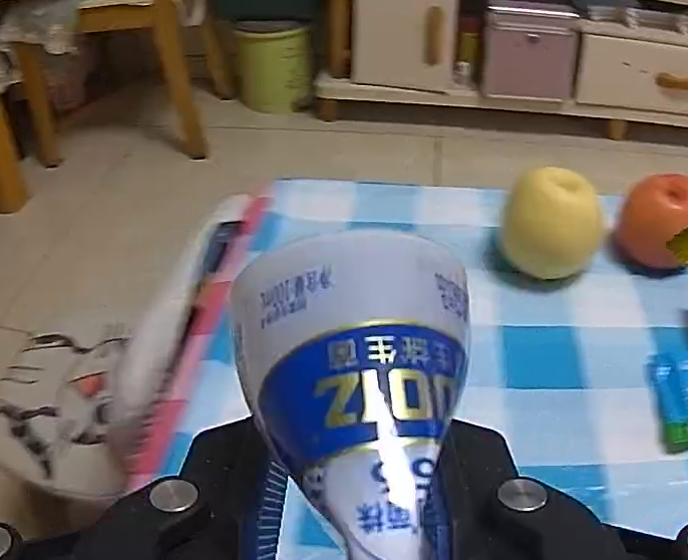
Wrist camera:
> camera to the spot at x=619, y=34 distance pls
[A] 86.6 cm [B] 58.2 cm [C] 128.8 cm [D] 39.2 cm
[C]
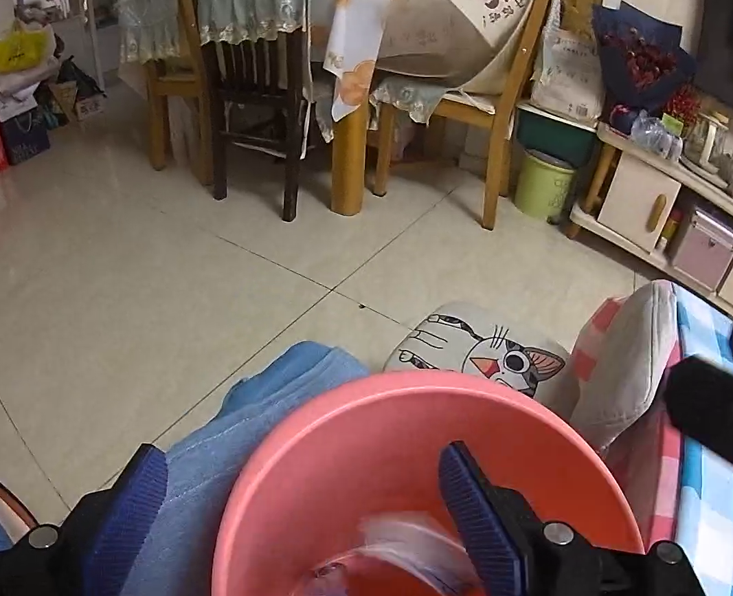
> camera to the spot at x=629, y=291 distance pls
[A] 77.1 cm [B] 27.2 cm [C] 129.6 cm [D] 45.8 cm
[C]
